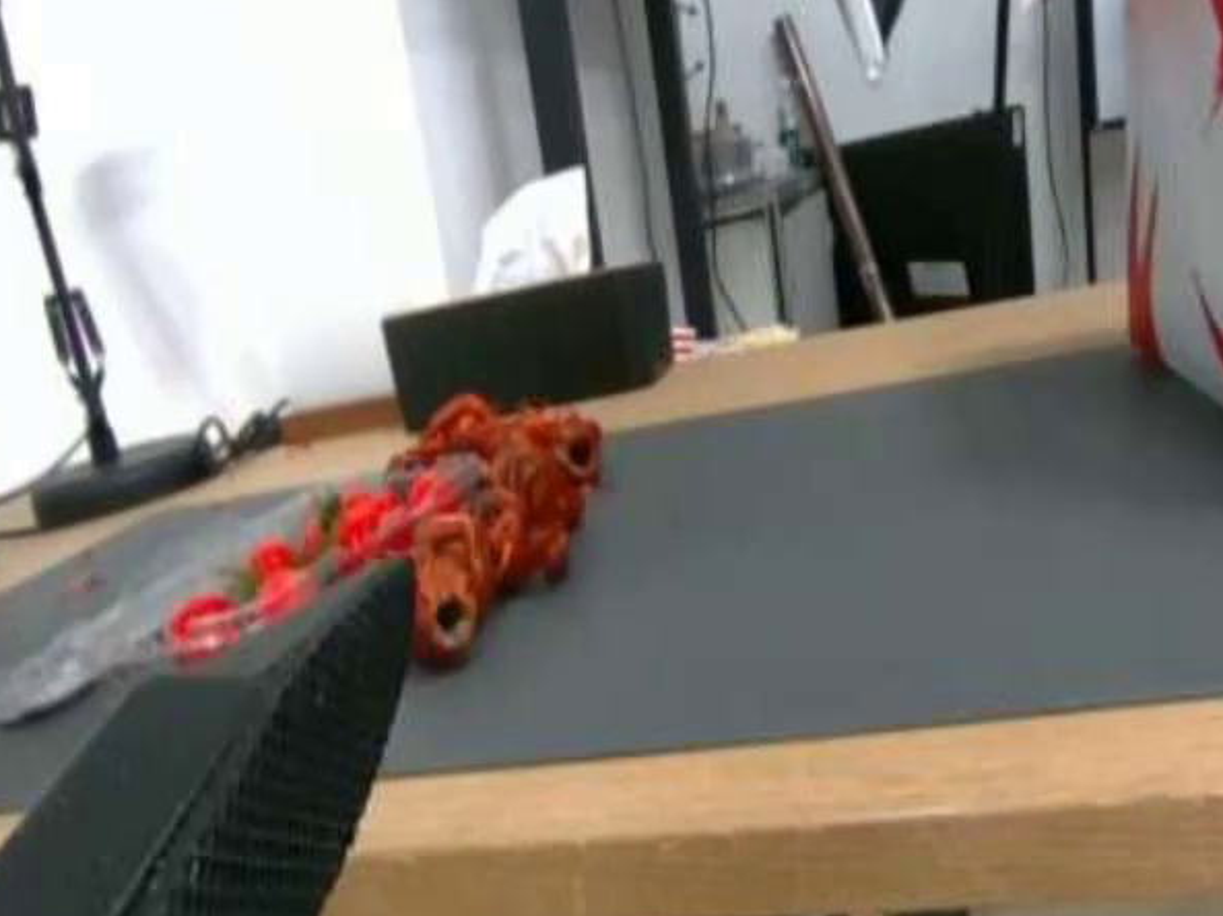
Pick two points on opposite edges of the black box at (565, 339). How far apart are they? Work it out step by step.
Actual size: about 23.7 cm
Edge pixels: (394, 375), (669, 318)
Apparent size = sqrt((669 - 394)^2 + (375 - 318)^2) = 281 px
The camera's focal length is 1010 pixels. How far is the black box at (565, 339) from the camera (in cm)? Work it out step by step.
Depth = focal length * actual size / apparent size = 1010 * 23.7 / 281 = 85.2 cm
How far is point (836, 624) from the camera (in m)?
0.353
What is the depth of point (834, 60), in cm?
279.2
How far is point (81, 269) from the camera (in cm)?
103.3
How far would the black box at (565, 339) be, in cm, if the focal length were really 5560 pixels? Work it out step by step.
Depth = focal length * actual size / apparent size = 5560 * 23.7 / 281 = 468.9 cm
